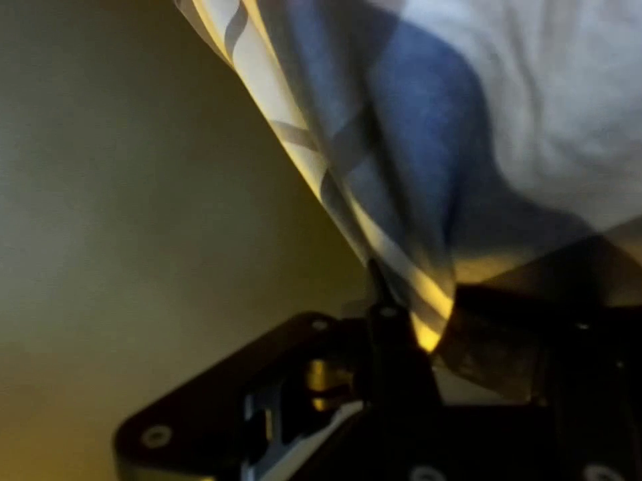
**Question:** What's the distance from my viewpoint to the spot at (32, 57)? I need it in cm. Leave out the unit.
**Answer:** 142

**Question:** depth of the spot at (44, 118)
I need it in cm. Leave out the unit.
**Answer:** 142

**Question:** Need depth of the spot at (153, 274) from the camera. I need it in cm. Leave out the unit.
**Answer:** 147

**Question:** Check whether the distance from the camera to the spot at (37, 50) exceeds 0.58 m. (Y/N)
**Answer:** Y

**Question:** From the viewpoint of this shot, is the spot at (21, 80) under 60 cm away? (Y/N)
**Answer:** N

